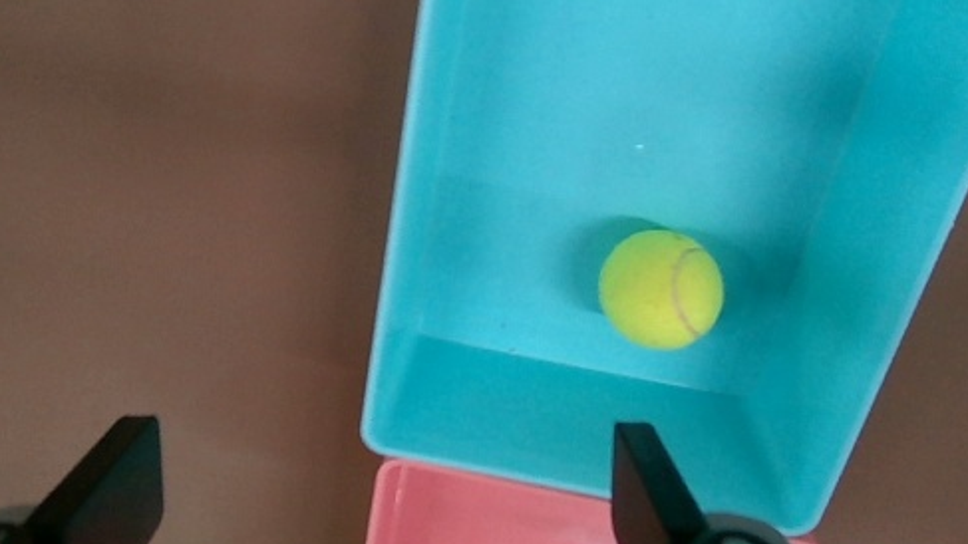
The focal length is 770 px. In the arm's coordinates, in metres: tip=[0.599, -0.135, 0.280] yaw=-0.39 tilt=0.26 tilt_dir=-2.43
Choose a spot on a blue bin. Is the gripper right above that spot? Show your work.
Blue bin: pixel (742, 46)
Going straight down, the gripper lands at: (477, 99)
Error right in the image ≈ 0.137 m
Error up in the image ≈ 0.032 m
Image right, in the arm's axes = (cos(yaw), sin(yaw)) = (cos(-0.39), sin(-0.39)) = (0.925, -0.380)
Image up, in the arm's axes = (-sin(yaw), cos(yaw)) = (0.380, 0.925)
Move = error right × image right + error up × image up = 0.137 × (0.925, -0.380) + 0.032 × (0.380, 0.925) = (0.139, -0.022) m
Target = tip + move = (0.599, -0.135) + (0.139, -0.022) = (0.738, -0.157) m
Length of the move = √(0.139² + (-0.022)²) = 0.141 m
Lined up (within 0.02 m)? 0.141 ≥ 0.02, so no
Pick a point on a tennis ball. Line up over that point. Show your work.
Tennis ball: pixel (658, 280)
Going straight down, the gripper lands at: (477, 99)
Error right in the image ≈ 0.096 m
Error up in the image ≈ -0.078 m
Image right, in the arm's axes = (cos(yaw), sin(yaw)) = (cos(-0.39), sin(-0.39)) = (0.925, -0.380)
Image up, in the arm's axes = (-sin(yaw), cos(yaw)) = (0.380, 0.925)
Move = error right × image right + error up × image up = 0.096 × (0.925, -0.380) + (-0.078) × (0.380, 0.925) = (0.059, -0.109) m
Target = tip + move = (0.599, -0.135) + (0.059, -0.109) = (0.658, -0.244) m
Length of the move = √(0.059² + (-0.109)²) = 0.124 m
Lined up before the move (within 0.02 m)? 0.124 ≥ 0.02, so no
